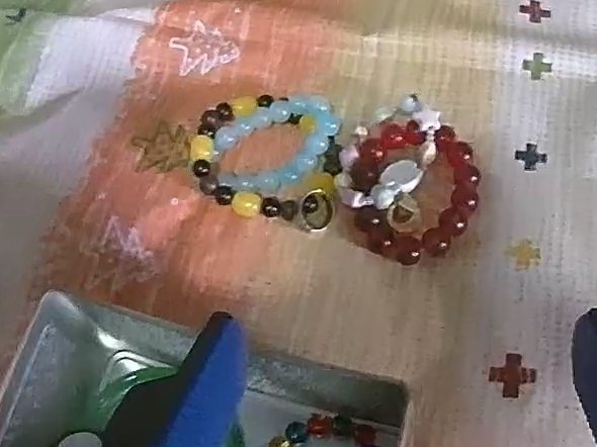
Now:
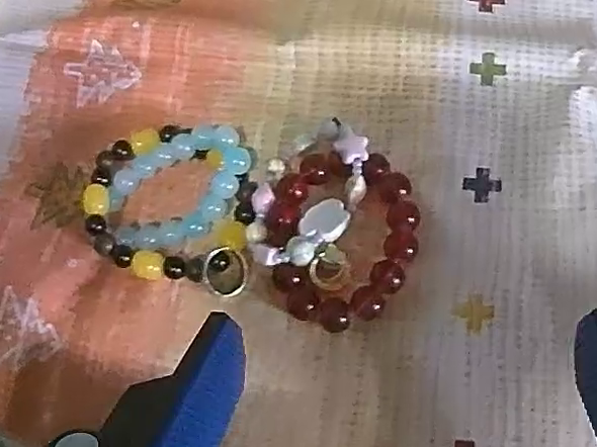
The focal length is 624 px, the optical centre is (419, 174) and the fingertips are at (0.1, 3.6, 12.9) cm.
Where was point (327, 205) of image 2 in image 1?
[402, 164]
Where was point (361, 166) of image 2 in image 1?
[433, 134]
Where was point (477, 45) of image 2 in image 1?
[529, 46]
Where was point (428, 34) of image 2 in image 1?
[489, 35]
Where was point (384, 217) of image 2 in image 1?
[450, 176]
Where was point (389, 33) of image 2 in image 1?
[456, 32]
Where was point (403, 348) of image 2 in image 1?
[464, 279]
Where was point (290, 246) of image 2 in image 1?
[374, 191]
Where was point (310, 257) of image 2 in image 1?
[389, 202]
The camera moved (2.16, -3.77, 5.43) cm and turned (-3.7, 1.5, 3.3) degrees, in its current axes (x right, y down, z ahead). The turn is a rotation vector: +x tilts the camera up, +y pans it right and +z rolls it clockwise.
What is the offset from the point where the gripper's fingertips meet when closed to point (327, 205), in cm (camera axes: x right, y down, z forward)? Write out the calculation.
Match in image 1: (402, 164)
Lens distortion: small
Without the rotation = (402, 164) rotated by (3.7, -1.5, -3.3) degrees = (384, 125)
Parallax in y = 125 − 205 = -80 px
Pixels from centre = 125 − 174 = -49 px
Depth = (focal length × move down − pixels from centre × move ahead) / parallax = (624 × (-3.77) − (-49) × 5.43) / (-80) = (-2352.48 − (-266.07)) / (-80) = -2086.41 / (-80) = 26.1 cm
Right of the camera = (x − centre x) × depth / focal length = (327 − 419) × 26.1 / 624 = -3.8 cm
Down from the camera = (y − centre y) × depth / focal length = (205 − 174) × 26.1 / 624 = 1.3 cm
Offset = (right, down, depth) − fingertips = (-3.8, 1.3, 26.1) − (0.1, 3.6, 12.9) = (-3.9, -2.3, 13.2) cm
Would closing now pinch that exact spot? no
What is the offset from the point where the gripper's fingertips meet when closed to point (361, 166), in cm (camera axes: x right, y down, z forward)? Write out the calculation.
Match in image 1: (433, 134)
Lens distortion: small
Without the rotation = (433, 134) rotated by (3.7, -1.5, -3.3) degrees = (413, 93)
Parallax in y = 93 − 166 = -73 px
Pixels from centre = 93 − 174 = -81 px
Depth = (focal length × move down − pixels from centre × move ahead) / parallax = (624 × (-3.77) − (-81) × 5.43) / (-73) = (-2352.48 − (-439.83)) / (-73) = -1912.65 / (-73) = 26.2 cm
Right of the camera = (x − centre x) × depth / focal length = (361 − 419) × 26.2 / 624 = -2.4 cm
Down from the camera = (y − centre y) × depth / focal length = (166 − 174) × 26.2 / 624 = -0.3 cm
Offset = (right, down, depth) − fingertips = (-2.4, -0.3, 26.2) − (0.1, 3.6, 12.9) = (-2.5, -3.9, 13.3) cm
Would closing now pinch that exact spot? no
